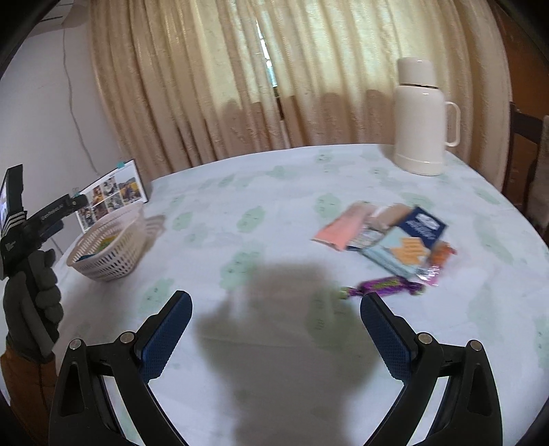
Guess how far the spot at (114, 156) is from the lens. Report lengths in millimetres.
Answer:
1014
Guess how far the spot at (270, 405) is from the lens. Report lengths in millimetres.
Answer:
120
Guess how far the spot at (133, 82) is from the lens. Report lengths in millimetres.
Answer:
708
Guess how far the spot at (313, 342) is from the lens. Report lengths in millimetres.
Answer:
159
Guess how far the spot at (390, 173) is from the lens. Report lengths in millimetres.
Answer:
367
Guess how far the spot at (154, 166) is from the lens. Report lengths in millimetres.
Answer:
1110
